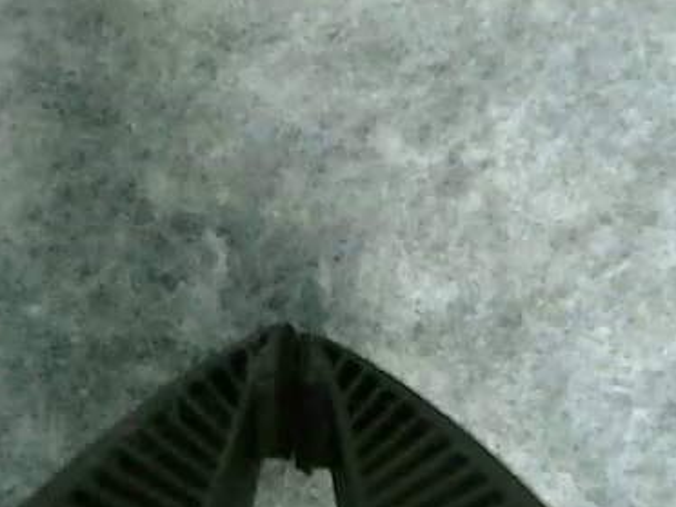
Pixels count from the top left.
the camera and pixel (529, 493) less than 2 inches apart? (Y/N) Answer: N
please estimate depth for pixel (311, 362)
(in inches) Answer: 4.5 inches
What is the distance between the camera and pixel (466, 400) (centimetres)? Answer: 13.2 centimetres
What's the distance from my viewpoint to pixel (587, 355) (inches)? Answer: 5.2 inches
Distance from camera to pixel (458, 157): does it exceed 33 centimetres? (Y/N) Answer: N
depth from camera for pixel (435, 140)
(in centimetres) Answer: 13.4 centimetres
